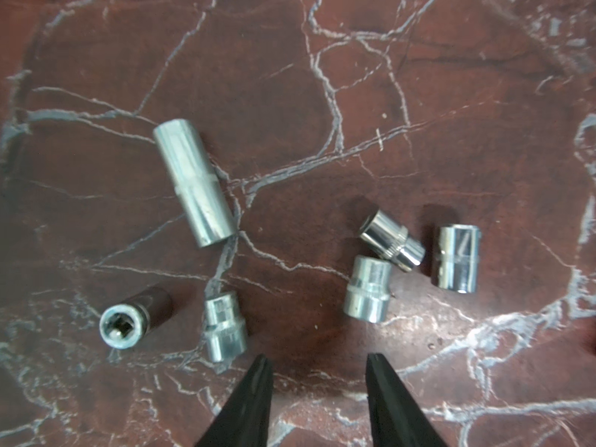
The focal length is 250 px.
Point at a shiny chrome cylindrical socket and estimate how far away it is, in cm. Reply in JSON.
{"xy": [198, 191], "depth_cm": 9.9}
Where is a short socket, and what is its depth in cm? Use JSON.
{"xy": [367, 287], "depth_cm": 10.1}
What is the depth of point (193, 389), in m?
0.118
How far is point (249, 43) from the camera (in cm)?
11.1
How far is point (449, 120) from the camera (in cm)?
11.3
